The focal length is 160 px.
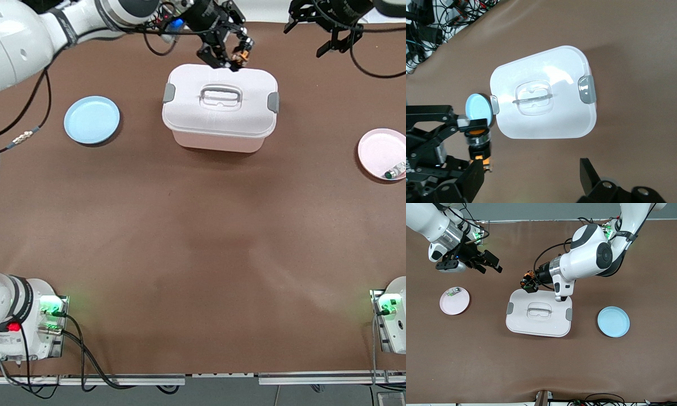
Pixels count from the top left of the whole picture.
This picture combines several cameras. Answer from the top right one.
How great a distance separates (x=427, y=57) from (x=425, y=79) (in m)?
0.151

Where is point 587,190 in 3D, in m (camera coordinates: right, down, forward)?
(0.034, 0.067, 0.122)

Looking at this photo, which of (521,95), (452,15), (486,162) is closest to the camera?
(486,162)

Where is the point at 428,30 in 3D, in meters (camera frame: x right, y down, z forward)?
(-0.637, -0.401, 0.909)

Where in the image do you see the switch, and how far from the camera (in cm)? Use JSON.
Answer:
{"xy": [479, 142], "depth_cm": 33.6}

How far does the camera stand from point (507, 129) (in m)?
0.529

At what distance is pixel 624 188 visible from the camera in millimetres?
524

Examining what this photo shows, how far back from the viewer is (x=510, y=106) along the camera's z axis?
0.514 m

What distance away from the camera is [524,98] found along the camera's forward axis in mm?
484

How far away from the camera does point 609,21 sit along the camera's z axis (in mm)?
483

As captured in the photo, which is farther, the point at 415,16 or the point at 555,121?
the point at 415,16

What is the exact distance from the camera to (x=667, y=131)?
17.67 inches

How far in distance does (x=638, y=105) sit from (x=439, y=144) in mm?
510

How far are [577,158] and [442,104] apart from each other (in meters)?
0.843

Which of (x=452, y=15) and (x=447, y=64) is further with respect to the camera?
(x=447, y=64)

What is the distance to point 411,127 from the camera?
0.299 metres

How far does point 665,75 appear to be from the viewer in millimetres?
435

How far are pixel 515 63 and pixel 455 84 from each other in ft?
1.856
